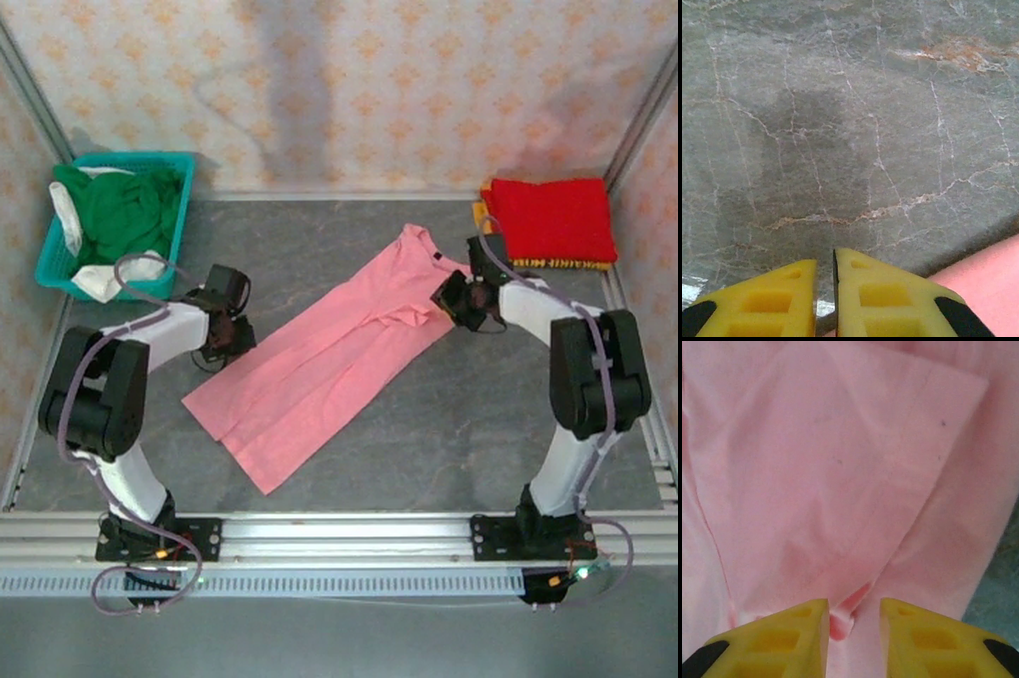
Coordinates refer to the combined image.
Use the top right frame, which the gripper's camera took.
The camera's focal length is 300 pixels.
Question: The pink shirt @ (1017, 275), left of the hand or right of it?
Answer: Right

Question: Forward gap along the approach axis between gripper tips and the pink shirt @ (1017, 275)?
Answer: 0.009 m

